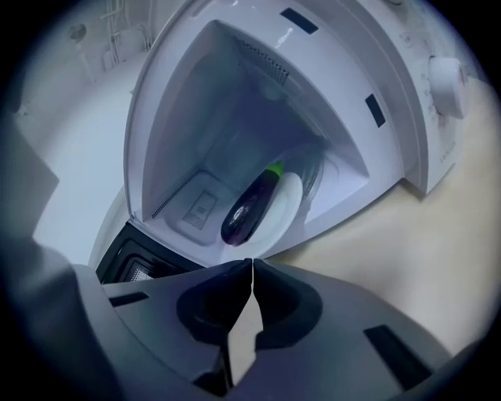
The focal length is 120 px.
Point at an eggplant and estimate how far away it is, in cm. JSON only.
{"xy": [244, 218], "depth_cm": 15.8}
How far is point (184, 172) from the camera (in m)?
0.281
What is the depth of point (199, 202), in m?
0.320
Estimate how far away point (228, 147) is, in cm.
31.9
